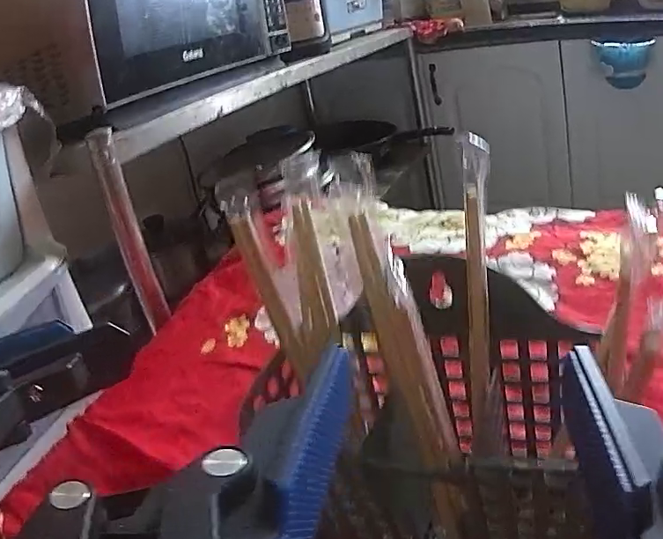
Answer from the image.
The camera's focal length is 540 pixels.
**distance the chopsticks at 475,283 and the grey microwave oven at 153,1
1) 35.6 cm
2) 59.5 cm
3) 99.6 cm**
2)

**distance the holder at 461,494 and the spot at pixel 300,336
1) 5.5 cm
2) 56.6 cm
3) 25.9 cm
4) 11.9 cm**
4)

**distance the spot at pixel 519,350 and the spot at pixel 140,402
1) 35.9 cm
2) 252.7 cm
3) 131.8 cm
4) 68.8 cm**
1)

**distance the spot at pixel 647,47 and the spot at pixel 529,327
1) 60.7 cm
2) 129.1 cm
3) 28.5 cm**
2)

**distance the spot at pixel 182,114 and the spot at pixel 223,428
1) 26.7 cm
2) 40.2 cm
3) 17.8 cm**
2)

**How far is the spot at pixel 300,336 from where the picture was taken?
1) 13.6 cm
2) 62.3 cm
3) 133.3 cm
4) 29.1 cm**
4)

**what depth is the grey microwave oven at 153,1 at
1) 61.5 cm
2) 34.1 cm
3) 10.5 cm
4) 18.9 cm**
1)

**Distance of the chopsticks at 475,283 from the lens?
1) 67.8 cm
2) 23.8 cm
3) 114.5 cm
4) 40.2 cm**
2)

